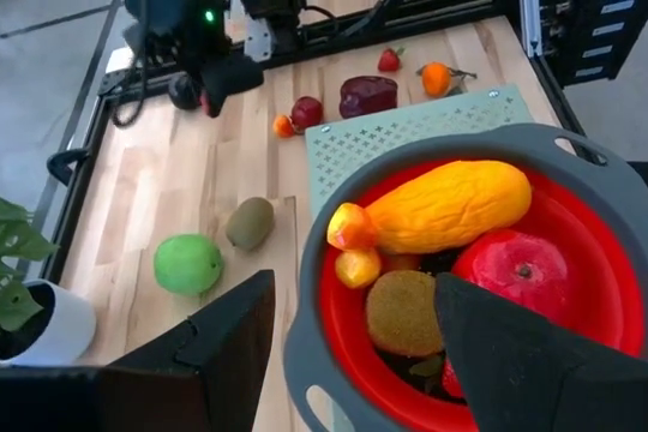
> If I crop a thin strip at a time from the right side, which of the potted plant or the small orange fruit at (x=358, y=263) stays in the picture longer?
the potted plant
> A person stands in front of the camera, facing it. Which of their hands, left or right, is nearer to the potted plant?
right
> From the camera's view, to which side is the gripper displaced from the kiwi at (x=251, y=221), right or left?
right
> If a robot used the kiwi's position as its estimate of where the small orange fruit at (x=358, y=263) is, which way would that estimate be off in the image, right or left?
left
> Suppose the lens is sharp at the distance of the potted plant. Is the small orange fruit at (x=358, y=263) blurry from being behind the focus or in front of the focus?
in front of the focus
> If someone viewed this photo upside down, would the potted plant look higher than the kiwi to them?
yes
